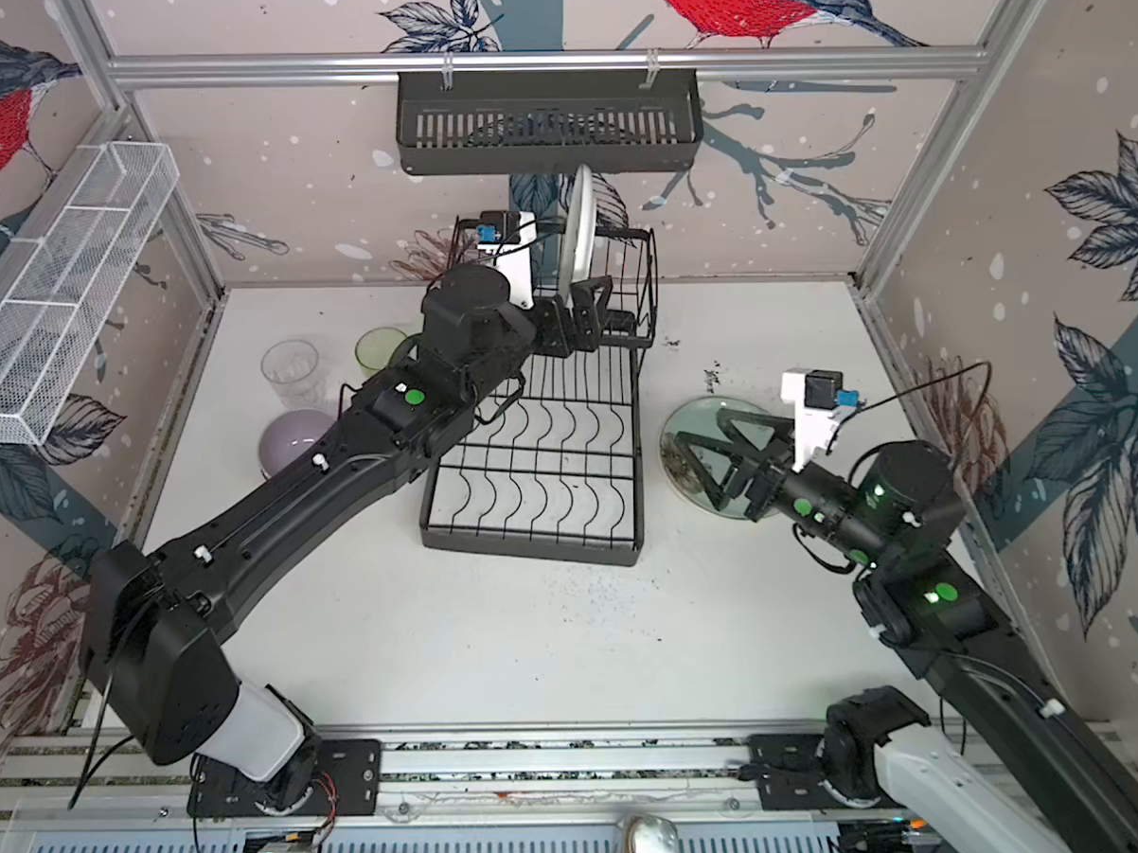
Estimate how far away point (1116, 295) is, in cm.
73.9
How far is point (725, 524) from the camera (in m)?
0.919
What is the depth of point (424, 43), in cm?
95.7
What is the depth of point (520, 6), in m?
0.921
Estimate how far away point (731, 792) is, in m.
0.735
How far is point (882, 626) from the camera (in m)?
0.557
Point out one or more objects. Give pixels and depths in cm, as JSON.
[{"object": "clear glass tumbler", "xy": [293, 368], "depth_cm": 107.9}, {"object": "horizontal aluminium frame bar", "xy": [400, 62], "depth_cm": 96.3}, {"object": "aluminium mounting rail", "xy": [105, 774], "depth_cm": 75.6}, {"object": "white wire mesh shelf", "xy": [25, 359], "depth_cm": 73.0}]
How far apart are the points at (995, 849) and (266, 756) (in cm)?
59.1
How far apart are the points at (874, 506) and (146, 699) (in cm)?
54.3
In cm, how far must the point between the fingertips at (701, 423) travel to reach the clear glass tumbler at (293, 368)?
65.0
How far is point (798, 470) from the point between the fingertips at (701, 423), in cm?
10.7
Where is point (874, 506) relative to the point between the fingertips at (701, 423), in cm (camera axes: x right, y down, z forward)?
9.9, 5.0, -15.0
